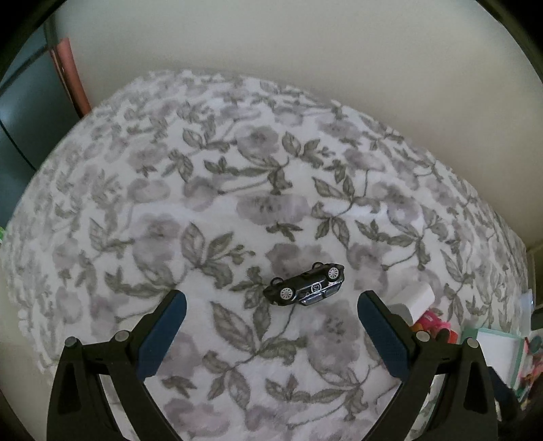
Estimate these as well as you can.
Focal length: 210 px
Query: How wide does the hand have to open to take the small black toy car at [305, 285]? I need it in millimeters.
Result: The real-world width of the small black toy car at [305, 285] is close to 29 millimeters.
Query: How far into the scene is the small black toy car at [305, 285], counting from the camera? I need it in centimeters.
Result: From the lens, the small black toy car at [305, 285] is about 16.7 centimeters away.
